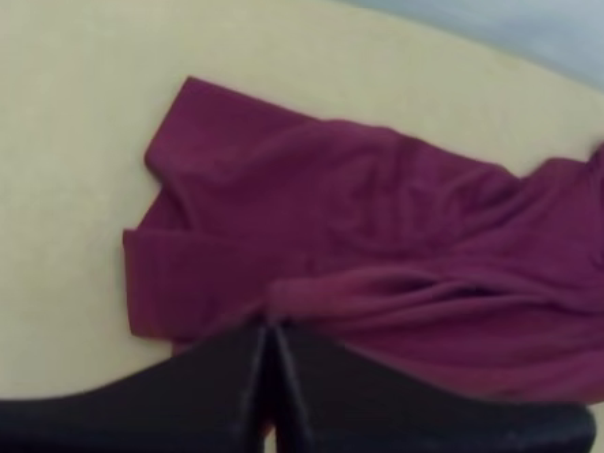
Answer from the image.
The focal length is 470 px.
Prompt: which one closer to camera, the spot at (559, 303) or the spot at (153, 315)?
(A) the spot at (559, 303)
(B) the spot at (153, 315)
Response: (B) the spot at (153, 315)

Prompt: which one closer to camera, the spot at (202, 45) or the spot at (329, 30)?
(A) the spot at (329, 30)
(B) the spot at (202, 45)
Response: (B) the spot at (202, 45)

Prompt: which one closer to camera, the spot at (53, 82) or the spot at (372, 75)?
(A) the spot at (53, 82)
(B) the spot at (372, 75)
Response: (A) the spot at (53, 82)

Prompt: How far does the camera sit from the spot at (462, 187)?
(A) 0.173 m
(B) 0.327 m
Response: (B) 0.327 m

